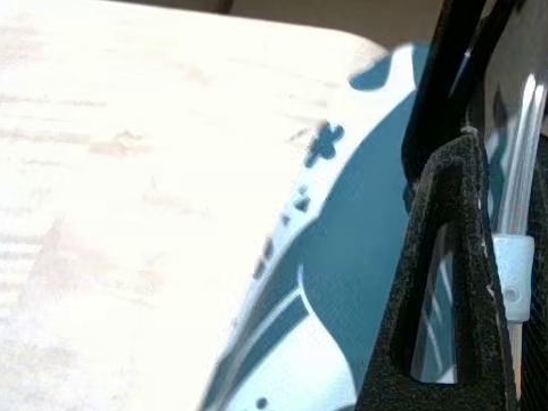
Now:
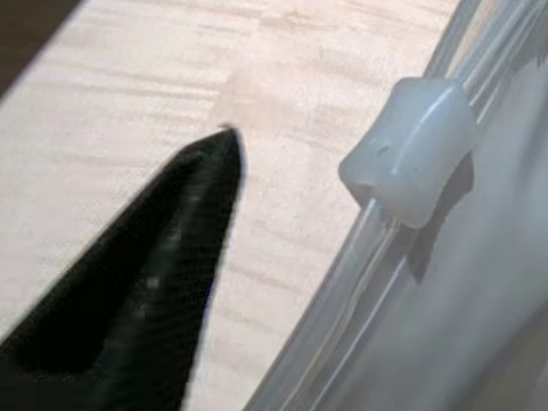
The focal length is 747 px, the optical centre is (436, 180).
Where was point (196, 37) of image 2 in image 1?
[18, 176]
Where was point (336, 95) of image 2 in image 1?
[166, 236]
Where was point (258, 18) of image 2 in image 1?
[86, 144]
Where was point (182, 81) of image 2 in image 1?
[1, 236]
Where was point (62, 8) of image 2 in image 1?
out of view
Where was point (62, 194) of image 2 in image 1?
out of view
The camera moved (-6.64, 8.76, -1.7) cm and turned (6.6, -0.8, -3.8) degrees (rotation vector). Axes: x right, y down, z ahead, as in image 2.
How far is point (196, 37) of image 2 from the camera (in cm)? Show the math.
Same point in image 1: (18, 176)
Lens distortion: small
Without the rotation = (18, 176) rotated by (-6.6, 0.8, 3.8) degrees = (28, 235)
Parallax in y = 235 - 37 = 198 px
Pixels from centre = 235 - 180 = 55 px
Depth = (focal length * move down - pixels from centre * move ahead) / parallax = (747 * 8.76 - 55 * (-1.7)) / 198 = (6543.72 - (-93.5)) / 198 = 6637.22 / 198 = 33.5 cm
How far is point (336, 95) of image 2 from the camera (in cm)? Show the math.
Same point in image 1: (166, 236)
Lens distortion: small
Without the rotation = (166, 236) rotated by (-6.6, 0.8, 3.8) degrees = (168, 305)
Parallax in y = 305 - 95 = 210 px
Pixels from centre = 305 - 180 = 125 px
Depth = (focal length * move down - pixels from centre * move ahead) / parallax = (747 * 8.76 - 125 * (-1.7)) / 210 = (6543.72 - (-212.5)) / 210 = 6756.22 / 210 = 32.2 cm
